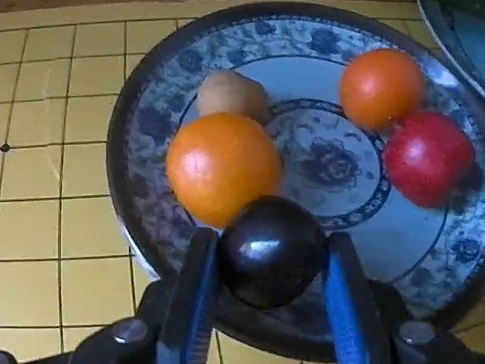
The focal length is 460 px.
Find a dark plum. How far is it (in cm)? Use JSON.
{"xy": [269, 251], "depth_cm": 10.7}
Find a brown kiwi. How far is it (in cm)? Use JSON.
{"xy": [232, 95], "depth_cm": 15.3}
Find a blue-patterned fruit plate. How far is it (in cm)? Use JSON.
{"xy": [467, 259], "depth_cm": 14.4}
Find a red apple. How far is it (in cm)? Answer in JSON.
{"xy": [427, 155], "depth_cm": 14.1}
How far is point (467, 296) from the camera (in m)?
0.130
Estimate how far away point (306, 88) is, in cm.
18.7
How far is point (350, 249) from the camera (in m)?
0.110
